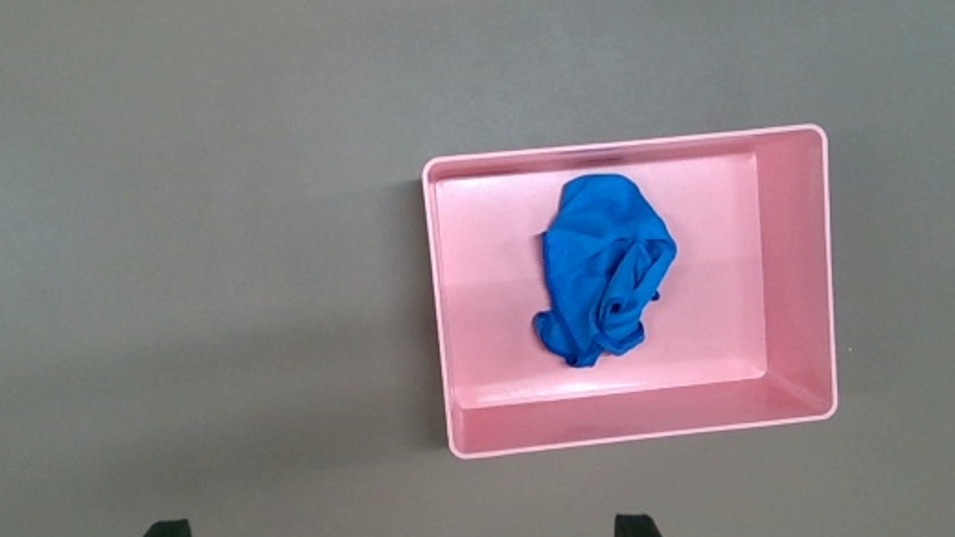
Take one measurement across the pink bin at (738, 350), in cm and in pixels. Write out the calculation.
Real span: about 33.4 cm
Edges: (436, 309), (830, 274)
Span in the image = sqrt((830 - 436)^2 + (309 - 274)^2) = 396 px
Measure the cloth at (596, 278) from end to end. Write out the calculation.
Real span: about 16.9 cm
Edges: (565, 358), (634, 182)
Span in the image = sqrt((634 - 565)^2 + (358 - 182)^2) = 189 px
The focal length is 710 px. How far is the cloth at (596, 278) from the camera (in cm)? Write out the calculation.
Distance from the camera = focal length * real span / span in the image = 710 * 16.9 / 189 = 63.5 cm
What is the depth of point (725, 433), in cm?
68.1
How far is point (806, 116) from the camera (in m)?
0.654
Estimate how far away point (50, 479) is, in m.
0.659
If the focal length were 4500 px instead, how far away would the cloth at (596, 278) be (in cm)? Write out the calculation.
Distance from the camera = focal length * real span / span in the image = 4500 * 16.9 / 189 = 402.4 cm
